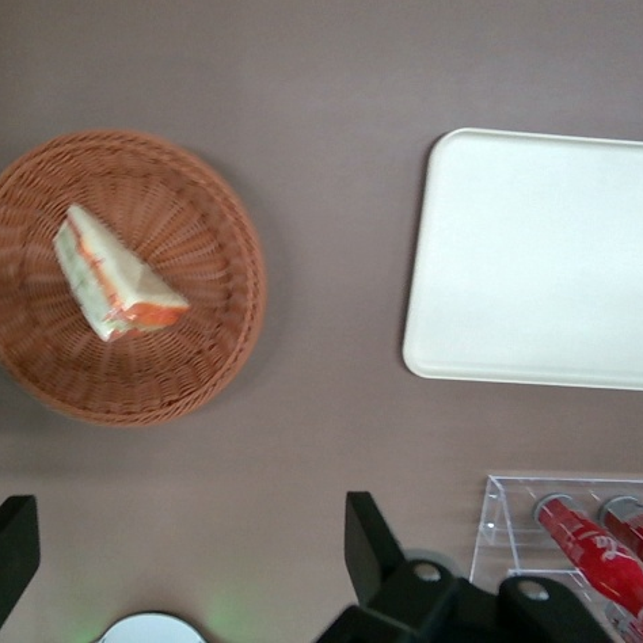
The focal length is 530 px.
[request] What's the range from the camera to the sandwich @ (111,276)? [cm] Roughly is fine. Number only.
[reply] 46
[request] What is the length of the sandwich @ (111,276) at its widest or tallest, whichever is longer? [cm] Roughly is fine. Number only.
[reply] 14
